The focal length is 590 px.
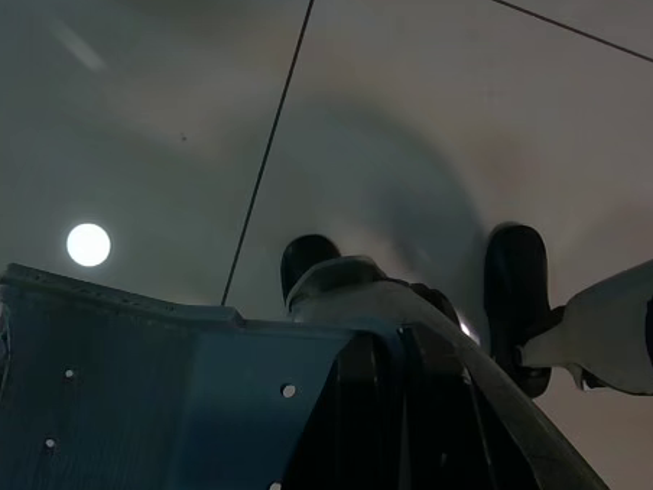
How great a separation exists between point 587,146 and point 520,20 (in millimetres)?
161

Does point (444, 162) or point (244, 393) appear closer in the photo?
point (244, 393)

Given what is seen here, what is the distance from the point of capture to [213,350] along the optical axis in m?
0.120

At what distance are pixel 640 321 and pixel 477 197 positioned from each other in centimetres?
30.5

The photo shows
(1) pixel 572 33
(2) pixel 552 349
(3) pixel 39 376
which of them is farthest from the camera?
(1) pixel 572 33

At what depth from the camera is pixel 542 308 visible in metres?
0.637

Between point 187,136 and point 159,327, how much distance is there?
53.2cm

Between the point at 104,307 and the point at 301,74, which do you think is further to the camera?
the point at 301,74

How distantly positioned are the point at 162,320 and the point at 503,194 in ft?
1.968

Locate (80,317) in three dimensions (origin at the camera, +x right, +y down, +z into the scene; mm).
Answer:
(-48, 14, 117)

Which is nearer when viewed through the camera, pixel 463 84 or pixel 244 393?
pixel 244 393

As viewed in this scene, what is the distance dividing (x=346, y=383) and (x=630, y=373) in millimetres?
378

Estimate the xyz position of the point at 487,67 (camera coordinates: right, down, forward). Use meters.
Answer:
(0.180, -0.198, 0.658)

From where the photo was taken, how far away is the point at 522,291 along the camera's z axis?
637 mm

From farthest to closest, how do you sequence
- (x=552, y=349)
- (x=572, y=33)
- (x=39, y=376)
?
1. (x=572, y=33)
2. (x=552, y=349)
3. (x=39, y=376)

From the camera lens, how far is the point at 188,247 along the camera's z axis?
2.058 feet

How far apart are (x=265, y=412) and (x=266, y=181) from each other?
53.2 cm

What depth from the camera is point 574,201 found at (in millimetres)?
680

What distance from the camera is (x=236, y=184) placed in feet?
2.070

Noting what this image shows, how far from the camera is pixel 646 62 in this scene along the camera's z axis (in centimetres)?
68.4

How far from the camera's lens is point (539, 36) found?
665mm

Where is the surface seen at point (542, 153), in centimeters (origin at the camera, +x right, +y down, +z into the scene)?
(24.7, -10.4, 67.1)

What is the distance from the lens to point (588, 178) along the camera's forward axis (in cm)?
68.1
